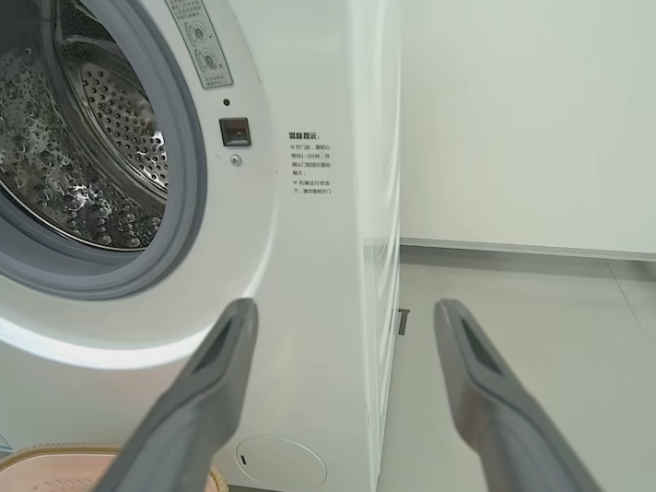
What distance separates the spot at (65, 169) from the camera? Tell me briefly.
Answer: It's roughly 67.5 cm from the lens.
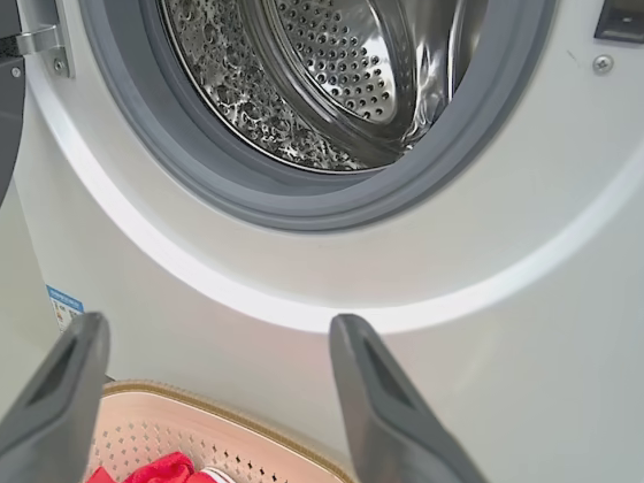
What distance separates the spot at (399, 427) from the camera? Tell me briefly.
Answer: It's roughly 8.0 cm from the lens.
